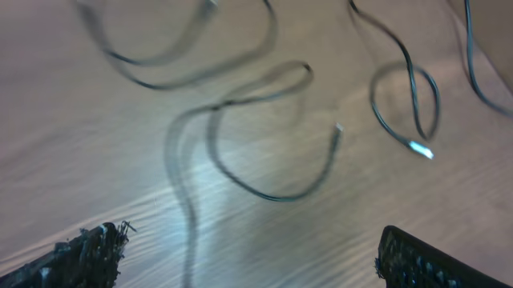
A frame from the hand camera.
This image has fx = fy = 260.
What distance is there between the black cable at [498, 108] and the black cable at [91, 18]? 58.7 cm
